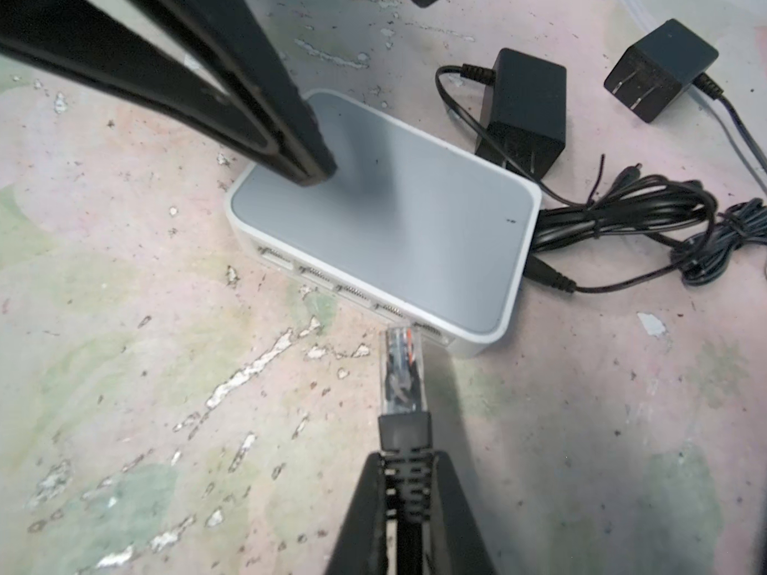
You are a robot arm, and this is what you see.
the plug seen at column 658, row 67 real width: 35 millimetres.
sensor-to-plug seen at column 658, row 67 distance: 199 millimetres.
